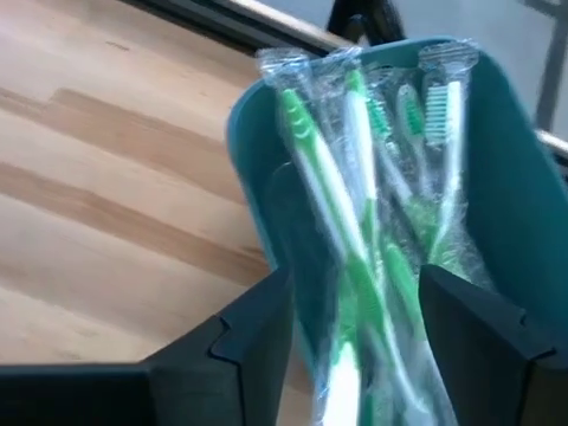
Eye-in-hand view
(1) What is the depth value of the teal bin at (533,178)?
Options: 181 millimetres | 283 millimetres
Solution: 181 millimetres
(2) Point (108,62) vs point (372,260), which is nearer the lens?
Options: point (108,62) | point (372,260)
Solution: point (372,260)
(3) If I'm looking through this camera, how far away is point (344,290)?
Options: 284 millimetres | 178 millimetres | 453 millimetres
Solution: 178 millimetres
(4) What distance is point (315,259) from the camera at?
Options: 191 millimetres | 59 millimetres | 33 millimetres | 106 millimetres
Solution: 191 millimetres
